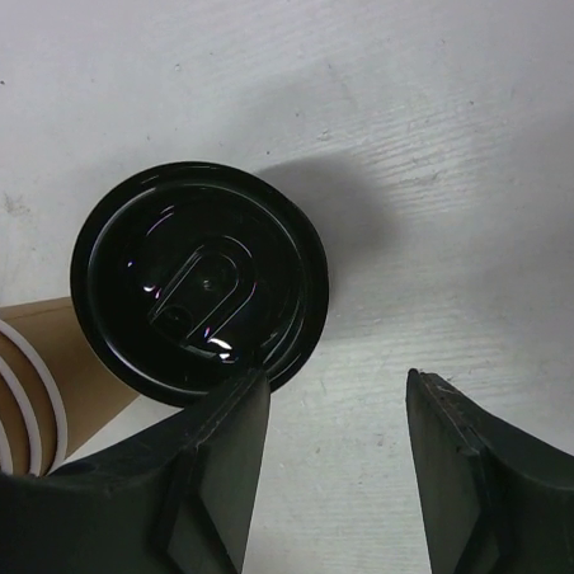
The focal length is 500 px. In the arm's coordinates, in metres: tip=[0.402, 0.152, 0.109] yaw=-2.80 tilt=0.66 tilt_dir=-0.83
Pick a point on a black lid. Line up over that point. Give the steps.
Black lid: at (198, 269)
Where the gripper would land: (393, 278)
Offset right in the picture ≈ -0.065 m
Offset up in the picture ≈ 0.016 m
Picture right, in the arm's axes = (cos(yaw), sin(yaw)) = (cos(-2.80), sin(-2.80)) = (-0.942, -0.335)
Picture up, in the arm's axes = (-sin(yaw), cos(yaw)) = (0.335, -0.942)
Move = offset right * picture right + offset up * picture up = -0.065 * (-0.942, -0.335) + 0.016 * (0.335, -0.942) = (0.067, 0.007) m
Target = tip + move = (0.402, 0.152) + (0.067, 0.007) = (0.469, 0.159) m
Distance to move = sqrt(0.067^2 + 0.007^2) = 0.067 m
Lined up already (within 0.02 m)? 0.067 >= 0.02, so no
